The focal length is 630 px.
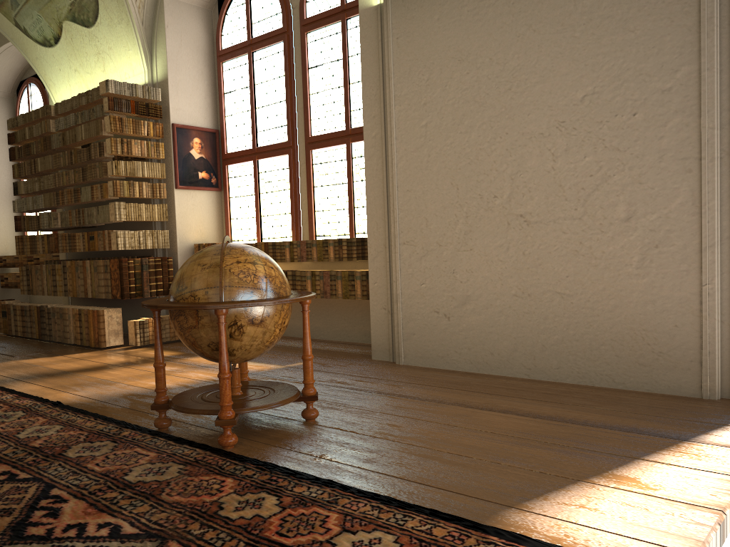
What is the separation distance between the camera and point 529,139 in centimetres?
587

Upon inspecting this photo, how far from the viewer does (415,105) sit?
665 cm

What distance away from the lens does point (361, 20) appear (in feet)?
23.5

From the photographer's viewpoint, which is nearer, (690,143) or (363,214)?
(690,143)

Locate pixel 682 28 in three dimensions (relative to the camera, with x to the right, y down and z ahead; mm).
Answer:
(2505, -2031, 4986)

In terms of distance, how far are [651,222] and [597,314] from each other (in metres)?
0.91

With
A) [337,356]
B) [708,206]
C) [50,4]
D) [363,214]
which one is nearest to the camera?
[708,206]

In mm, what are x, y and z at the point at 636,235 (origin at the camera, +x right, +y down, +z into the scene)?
(2283, -427, 5320)

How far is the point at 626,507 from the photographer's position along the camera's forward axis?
308 cm

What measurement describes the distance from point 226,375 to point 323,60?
5908mm

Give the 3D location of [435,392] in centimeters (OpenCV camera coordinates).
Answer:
(63, 95, 562)

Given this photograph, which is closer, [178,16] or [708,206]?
[708,206]

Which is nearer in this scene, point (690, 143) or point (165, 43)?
point (690, 143)

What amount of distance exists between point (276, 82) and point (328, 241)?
293 centimetres

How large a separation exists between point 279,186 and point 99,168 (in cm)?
261

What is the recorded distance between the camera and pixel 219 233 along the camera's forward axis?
10.4 meters

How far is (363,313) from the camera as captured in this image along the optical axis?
864 cm

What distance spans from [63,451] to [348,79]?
5.98 meters

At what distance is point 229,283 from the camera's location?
14.2 ft

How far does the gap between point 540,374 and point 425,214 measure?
202 centimetres

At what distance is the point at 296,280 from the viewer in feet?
28.0

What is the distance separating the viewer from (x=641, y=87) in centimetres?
521

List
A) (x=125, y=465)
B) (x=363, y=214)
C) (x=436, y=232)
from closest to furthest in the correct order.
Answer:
1. (x=125, y=465)
2. (x=436, y=232)
3. (x=363, y=214)
